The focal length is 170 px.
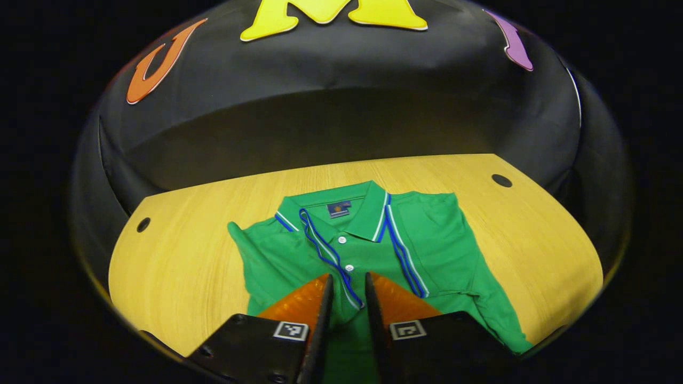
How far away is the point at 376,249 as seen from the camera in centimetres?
15.6

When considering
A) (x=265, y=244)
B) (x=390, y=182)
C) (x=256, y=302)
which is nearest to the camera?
(x=256, y=302)

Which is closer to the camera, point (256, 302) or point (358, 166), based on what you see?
point (256, 302)

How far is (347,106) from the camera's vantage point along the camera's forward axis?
0.217m

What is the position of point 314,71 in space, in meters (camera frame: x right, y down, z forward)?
(-0.035, -0.185, 0.169)

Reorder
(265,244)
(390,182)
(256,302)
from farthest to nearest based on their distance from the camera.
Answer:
(390,182), (265,244), (256,302)

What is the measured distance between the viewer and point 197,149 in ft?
0.685

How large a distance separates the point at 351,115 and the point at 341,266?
226 millimetres

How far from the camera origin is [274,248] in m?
0.164

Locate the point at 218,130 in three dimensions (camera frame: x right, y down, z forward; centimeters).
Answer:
(-19.0, -11.4, 19.9)

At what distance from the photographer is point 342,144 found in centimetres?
26.4

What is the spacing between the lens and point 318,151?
0.267 meters

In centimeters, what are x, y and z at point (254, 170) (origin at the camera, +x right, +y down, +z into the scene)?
(-14.9, -4.7, 27.0)

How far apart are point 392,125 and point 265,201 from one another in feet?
0.776

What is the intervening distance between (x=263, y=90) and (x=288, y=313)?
271 millimetres

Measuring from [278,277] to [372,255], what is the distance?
93 mm

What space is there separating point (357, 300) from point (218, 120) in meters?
0.310

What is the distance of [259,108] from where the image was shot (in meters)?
0.194

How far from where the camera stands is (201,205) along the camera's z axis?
214 mm

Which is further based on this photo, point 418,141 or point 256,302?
point 418,141

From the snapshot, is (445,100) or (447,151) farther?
(447,151)

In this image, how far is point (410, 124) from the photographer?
0.249 m

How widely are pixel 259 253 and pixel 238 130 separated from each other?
0.201 metres
